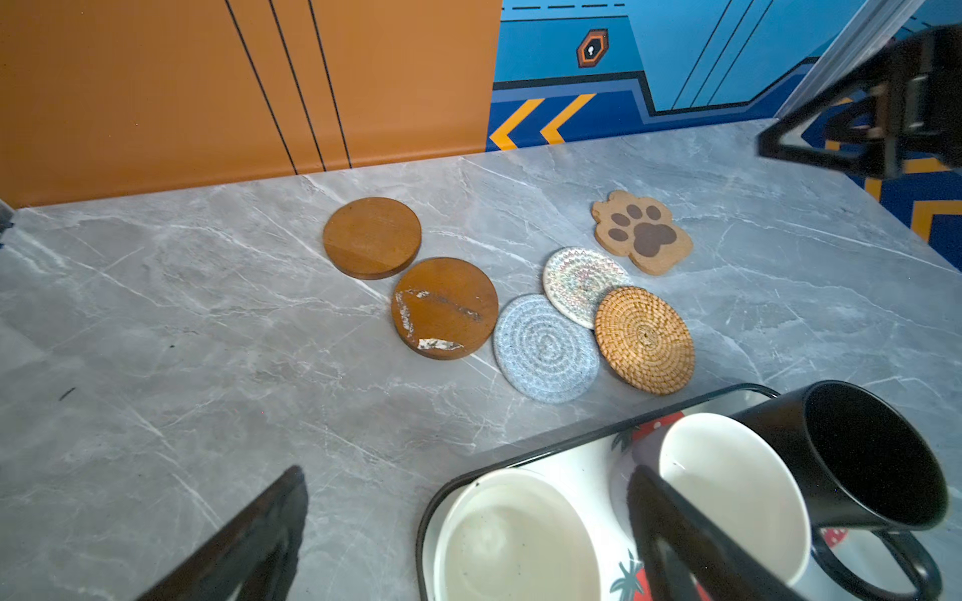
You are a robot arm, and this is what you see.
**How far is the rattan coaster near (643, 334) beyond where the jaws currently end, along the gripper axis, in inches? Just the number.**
9.0

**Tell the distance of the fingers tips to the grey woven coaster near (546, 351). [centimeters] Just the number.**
25.3

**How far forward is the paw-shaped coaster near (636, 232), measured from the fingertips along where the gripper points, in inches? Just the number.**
13.6

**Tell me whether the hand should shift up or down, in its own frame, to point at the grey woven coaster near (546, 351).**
down

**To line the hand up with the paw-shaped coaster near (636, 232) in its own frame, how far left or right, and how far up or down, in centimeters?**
21.5 to the right, 3.6 down

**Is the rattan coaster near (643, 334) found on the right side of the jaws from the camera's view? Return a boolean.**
True

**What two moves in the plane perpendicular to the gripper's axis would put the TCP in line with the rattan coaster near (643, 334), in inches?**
7.2 to the right, 4.0 down

